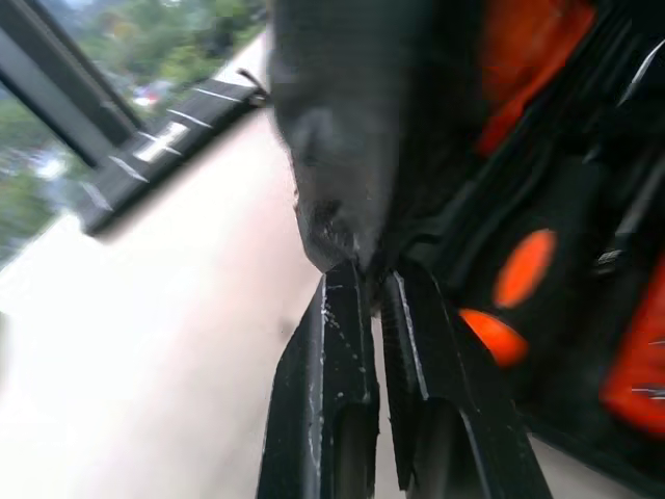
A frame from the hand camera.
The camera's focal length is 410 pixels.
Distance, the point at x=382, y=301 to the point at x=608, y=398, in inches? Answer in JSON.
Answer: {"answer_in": 3.1}
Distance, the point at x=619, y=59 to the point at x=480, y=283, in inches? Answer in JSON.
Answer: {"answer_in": 5.2}
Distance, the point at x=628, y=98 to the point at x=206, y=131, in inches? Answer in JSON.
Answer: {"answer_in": 11.9}
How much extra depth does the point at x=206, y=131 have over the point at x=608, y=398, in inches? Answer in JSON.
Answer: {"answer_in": 9.6}
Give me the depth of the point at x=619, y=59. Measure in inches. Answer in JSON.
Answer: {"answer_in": 7.2}
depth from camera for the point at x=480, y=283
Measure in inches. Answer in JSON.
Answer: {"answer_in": 5.7}
